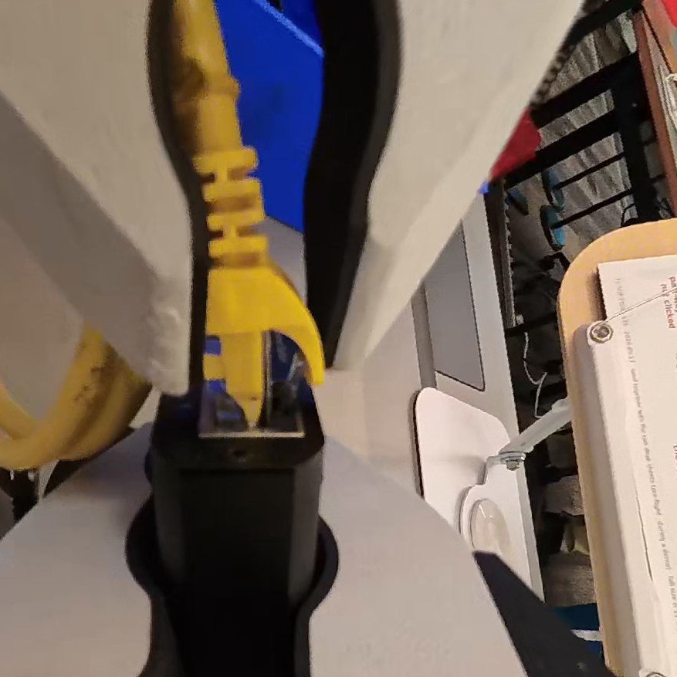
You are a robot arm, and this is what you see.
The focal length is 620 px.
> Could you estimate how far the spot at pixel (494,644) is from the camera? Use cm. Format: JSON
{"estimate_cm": 7.5}
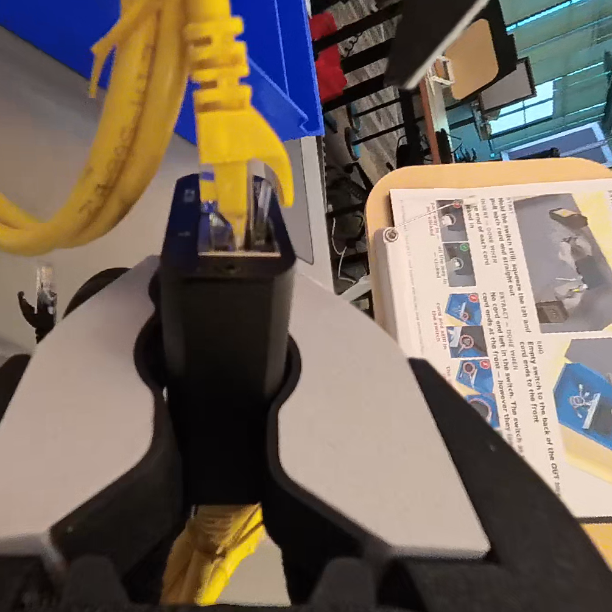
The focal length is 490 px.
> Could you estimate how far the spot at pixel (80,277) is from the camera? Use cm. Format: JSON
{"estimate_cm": 27.7}
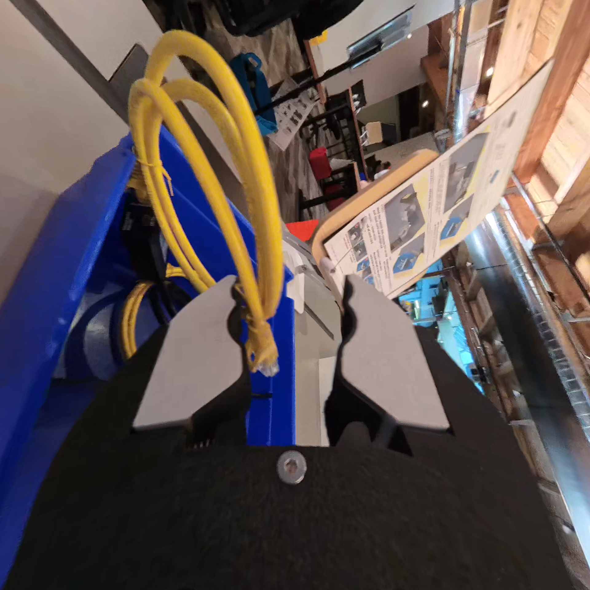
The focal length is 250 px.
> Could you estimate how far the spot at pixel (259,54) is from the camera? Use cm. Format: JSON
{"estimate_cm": 272.6}
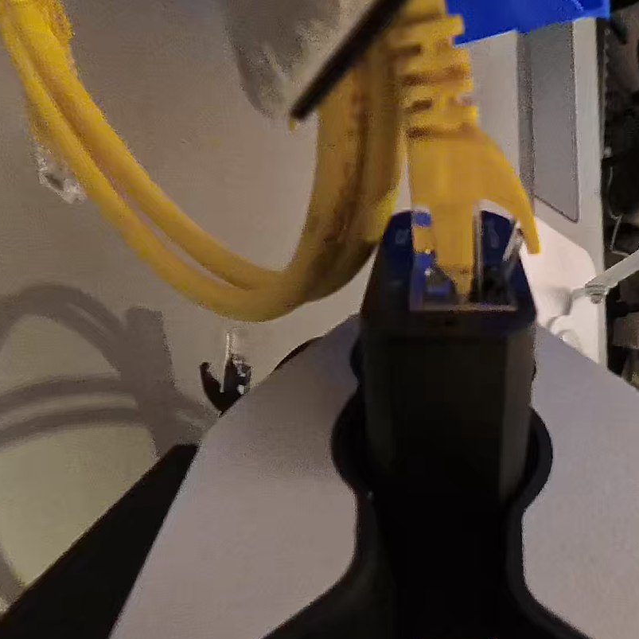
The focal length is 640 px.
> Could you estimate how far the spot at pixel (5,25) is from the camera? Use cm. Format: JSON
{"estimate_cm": 13.7}
